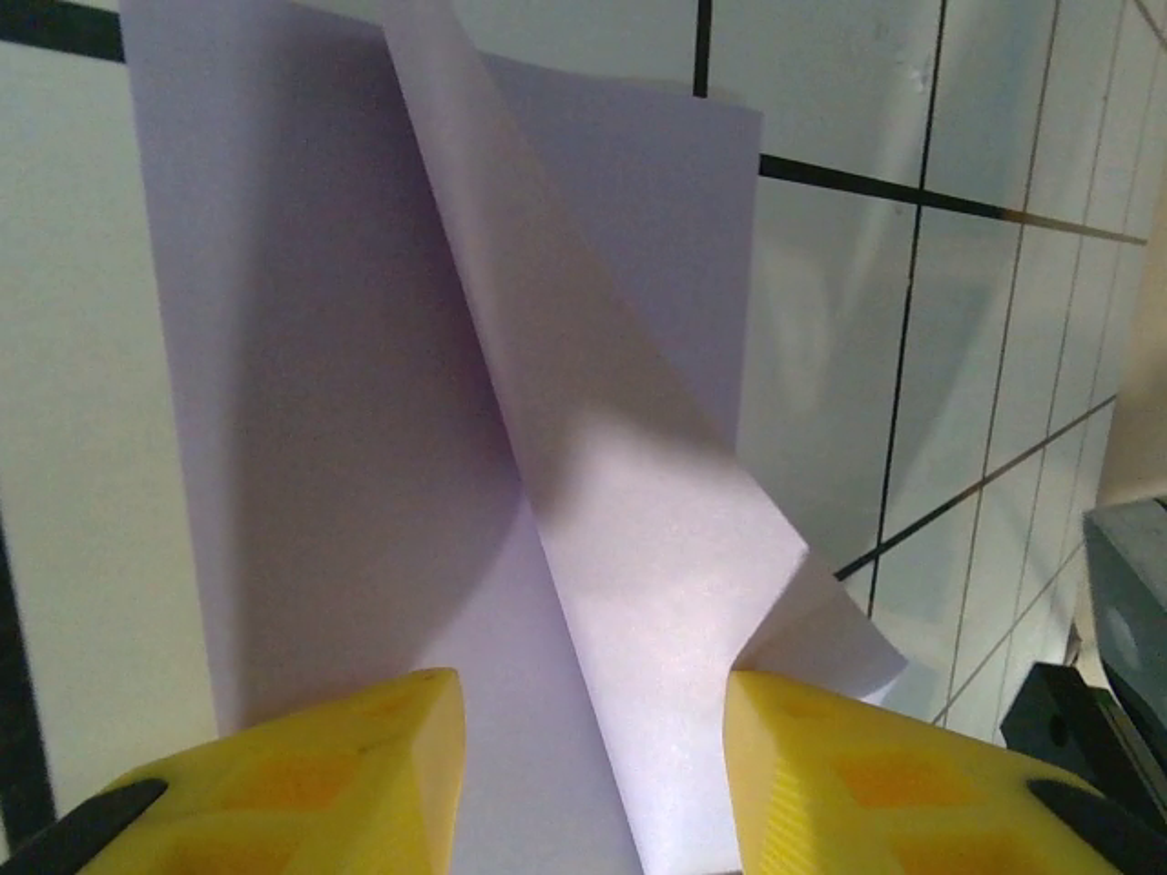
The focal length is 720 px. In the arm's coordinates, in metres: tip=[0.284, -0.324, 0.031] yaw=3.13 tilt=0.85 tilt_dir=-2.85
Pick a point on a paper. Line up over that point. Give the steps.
Paper: pixel (371, 538)
Where the gripper would land: (490, 650)
Gap right in the image ≈ -0.018 m
Gap up in the image ≈ 0.023 m
Image right, in the arm's axes = (cos(yaw), sin(yaw)) = (cos(3.13), sin(3.13)) = (-1.000, 0.012)
Image up, in the arm's axes = (-sin(yaw), cos(yaw)) = (-0.012, -1.000)
Move = gap right × image right + gap up × image up = -0.018 × (-1.000, 0.012) + 0.023 × (-0.012, -1.000) = (0.018, -0.023) m
Goal = tip + move = (0.284, -0.324) + (0.018, -0.023) = (0.302, -0.347) m
Distance to move = √(0.018² + (-0.023)²) = 0.029 m
Lined up already (within 0.02 m)? 0.029 ≥ 0.02, so no
